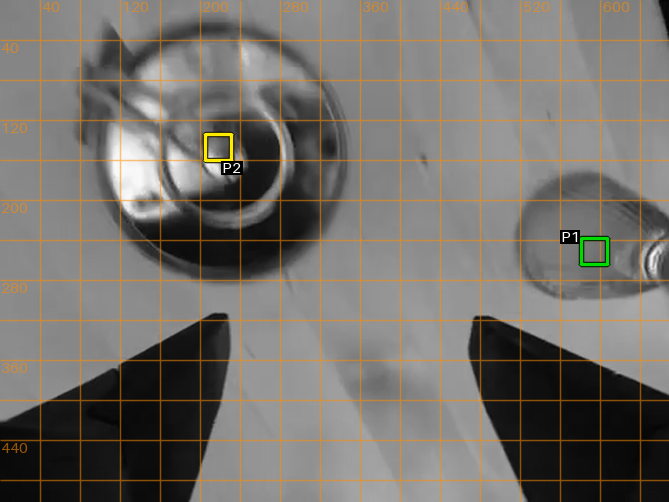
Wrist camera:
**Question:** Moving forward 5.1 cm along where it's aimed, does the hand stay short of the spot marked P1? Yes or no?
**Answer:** Yes.

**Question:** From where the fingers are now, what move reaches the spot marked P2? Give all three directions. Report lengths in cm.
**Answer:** Move the gripper 3.6 cm to the left, 4.0 cm up and 4.0 cm forward.

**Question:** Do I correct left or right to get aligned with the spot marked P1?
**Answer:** Right for the spot marked P1.

